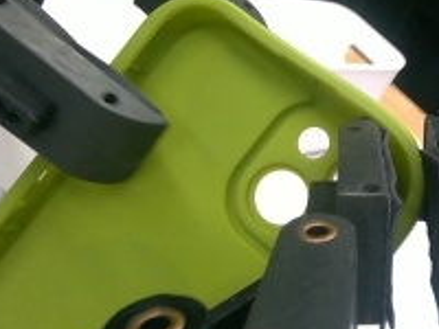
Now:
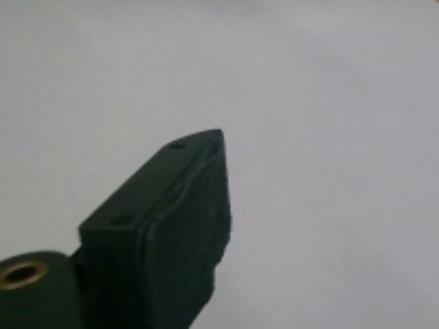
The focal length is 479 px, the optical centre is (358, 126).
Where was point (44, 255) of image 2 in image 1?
on the gripper
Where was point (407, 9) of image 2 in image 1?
hidden
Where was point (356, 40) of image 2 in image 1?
hidden
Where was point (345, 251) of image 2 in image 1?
out of view
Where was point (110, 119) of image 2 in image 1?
out of view
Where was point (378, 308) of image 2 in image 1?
out of view
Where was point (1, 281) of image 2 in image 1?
on the gripper
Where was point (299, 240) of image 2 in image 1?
out of view
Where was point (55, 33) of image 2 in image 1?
hidden
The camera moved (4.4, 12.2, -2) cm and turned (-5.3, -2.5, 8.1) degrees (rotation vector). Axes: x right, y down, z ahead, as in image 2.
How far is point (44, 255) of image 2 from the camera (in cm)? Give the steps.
In image 1: it moves with the camera, so can't triangulate
Depth ≈ 6.3 cm
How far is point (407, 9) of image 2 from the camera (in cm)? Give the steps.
In image 1: hidden, so can't triangulate
Depth ≈ 44.9 cm
